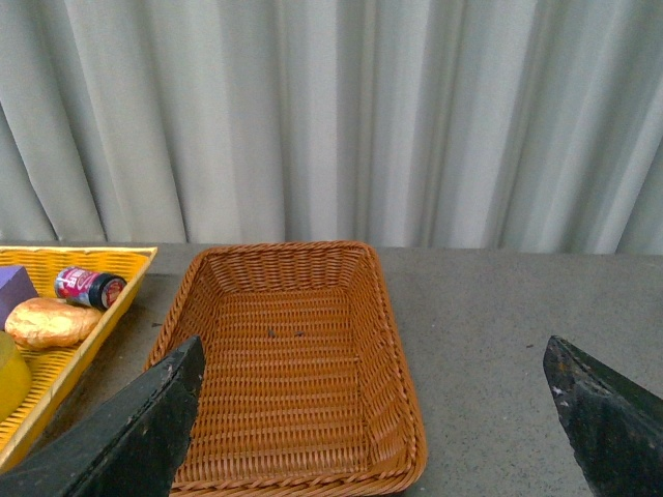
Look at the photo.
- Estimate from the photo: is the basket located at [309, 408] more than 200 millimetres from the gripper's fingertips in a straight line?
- yes
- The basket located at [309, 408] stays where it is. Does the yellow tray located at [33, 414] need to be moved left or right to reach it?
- right
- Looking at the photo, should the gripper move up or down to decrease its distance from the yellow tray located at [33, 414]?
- down
